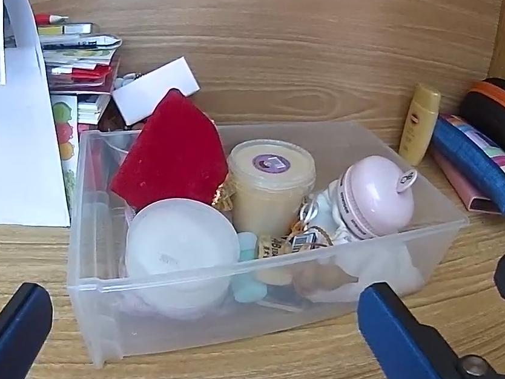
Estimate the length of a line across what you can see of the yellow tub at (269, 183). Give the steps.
True span ≈ 5.9 cm
Edge pixels: (233, 193), (313, 186)
Span in pixels = √((313 − 233)² + (193 − 186)²) = 80 px
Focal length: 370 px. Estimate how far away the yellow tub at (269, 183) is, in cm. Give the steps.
Distance = focal length × true span ÷ span in pixels = 370 × 5.9 ÷ 80 = 27.3 cm
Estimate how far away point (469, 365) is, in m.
0.06
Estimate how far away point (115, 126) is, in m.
0.33
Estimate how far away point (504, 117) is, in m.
0.33
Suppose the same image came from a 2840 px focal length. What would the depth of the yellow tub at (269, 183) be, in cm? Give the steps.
Distance = focal length × true span ÷ span in pixels = 2840 × 5.9 ÷ 80 = 209.4 cm
